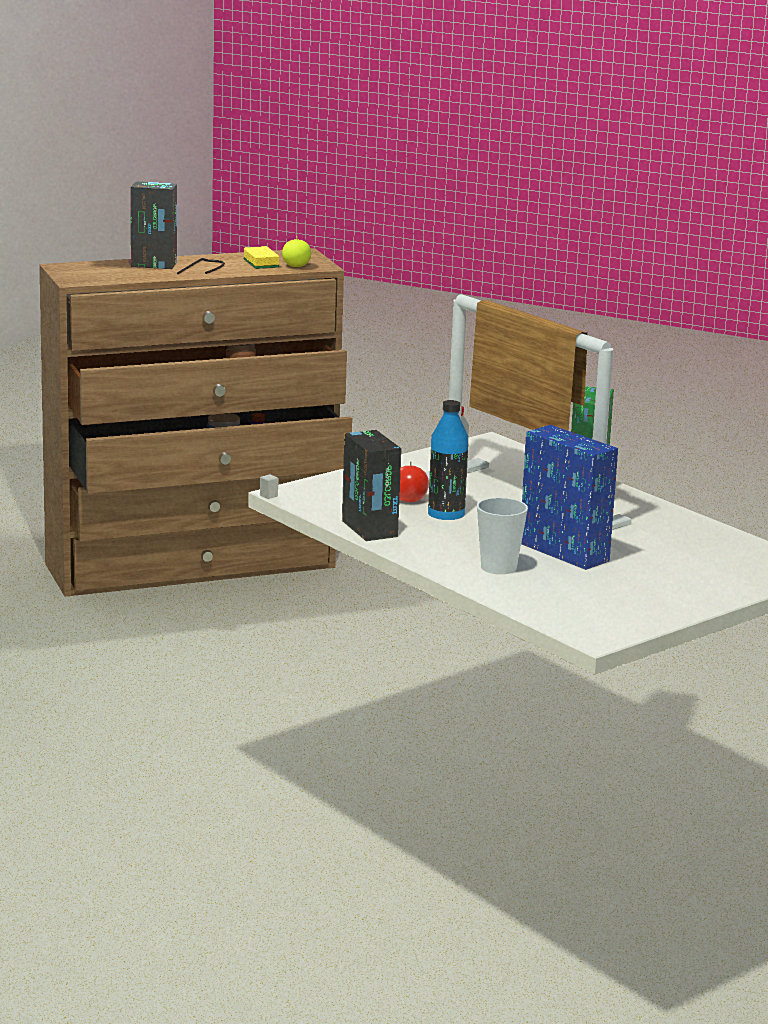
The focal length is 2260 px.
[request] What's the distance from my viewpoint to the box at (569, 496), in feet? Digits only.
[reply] 12.2
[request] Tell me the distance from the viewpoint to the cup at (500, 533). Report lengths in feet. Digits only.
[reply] 12.0
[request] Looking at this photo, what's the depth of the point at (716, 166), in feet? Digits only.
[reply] 23.6
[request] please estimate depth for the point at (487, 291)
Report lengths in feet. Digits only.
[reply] 25.2
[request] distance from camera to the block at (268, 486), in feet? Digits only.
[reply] 13.0
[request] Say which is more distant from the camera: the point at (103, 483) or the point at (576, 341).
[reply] point at (103, 483)
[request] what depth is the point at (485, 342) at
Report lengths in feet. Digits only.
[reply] 13.0
